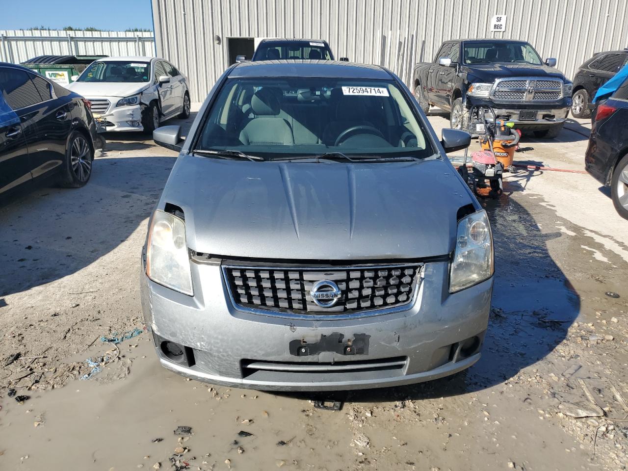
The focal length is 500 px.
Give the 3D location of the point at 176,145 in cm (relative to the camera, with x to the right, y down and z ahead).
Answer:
(-99, -65, 357)

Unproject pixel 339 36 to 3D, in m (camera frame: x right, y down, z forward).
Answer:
(0.86, -6.74, 16.80)

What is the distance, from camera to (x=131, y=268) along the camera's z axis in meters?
4.21

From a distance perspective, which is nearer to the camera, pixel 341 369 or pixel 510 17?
pixel 341 369

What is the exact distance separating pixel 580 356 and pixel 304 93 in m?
2.54

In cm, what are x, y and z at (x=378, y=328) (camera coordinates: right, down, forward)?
(28, 41, 217)

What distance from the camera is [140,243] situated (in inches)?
186

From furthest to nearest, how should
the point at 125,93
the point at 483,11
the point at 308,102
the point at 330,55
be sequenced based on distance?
1. the point at 483,11
2. the point at 330,55
3. the point at 125,93
4. the point at 308,102

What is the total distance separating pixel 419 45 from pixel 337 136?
15144 mm

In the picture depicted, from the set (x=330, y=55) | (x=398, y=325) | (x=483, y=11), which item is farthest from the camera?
(x=483, y=11)

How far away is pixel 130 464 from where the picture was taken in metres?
2.20

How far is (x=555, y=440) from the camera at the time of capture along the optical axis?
93.7 inches

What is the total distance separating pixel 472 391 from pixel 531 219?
11.3ft

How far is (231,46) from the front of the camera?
56.4 ft

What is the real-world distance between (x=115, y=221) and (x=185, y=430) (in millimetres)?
3485

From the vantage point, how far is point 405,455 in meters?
2.29

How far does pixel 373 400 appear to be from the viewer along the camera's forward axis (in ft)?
8.63

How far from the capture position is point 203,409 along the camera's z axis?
254cm

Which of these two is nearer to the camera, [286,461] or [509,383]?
[286,461]

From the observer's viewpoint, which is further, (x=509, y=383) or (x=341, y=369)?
(x=509, y=383)

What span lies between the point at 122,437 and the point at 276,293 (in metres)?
1.03

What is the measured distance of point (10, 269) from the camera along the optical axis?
4.15 metres

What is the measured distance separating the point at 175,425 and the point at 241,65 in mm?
2883
